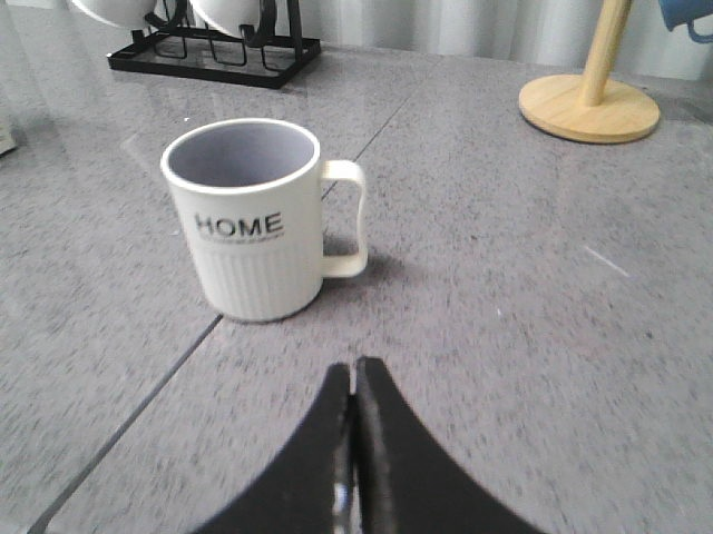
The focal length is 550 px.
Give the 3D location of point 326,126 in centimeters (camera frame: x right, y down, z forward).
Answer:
(-2.5, -12.4, 53.1)

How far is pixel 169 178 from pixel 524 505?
222mm

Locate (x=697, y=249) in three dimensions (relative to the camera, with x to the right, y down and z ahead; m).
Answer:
(0.231, -0.003, 0.371)

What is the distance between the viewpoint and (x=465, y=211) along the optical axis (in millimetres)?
413

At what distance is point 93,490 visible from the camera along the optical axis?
25.1 centimetres

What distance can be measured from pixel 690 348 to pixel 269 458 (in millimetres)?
234

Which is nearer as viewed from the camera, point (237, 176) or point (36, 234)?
point (237, 176)

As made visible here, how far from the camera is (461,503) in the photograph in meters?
0.066

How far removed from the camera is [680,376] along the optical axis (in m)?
0.290

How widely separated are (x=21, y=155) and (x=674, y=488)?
1.794 feet

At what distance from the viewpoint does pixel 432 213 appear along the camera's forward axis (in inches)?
16.26

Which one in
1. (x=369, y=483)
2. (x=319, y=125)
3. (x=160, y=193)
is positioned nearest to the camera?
(x=369, y=483)

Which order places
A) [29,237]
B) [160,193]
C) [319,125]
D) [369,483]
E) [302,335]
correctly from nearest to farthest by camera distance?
[369,483] → [302,335] → [29,237] → [160,193] → [319,125]

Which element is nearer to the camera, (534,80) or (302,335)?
(302,335)

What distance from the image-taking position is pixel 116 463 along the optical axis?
0.854 feet

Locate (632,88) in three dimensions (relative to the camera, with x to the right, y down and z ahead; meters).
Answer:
(0.275, -0.164, 0.547)

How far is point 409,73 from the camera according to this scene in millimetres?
630

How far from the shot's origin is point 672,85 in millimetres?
583

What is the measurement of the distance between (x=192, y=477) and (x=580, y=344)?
8.47 inches

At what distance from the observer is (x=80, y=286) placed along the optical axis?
358mm

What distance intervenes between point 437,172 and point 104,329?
0.278m

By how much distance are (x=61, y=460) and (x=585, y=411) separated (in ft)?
0.836
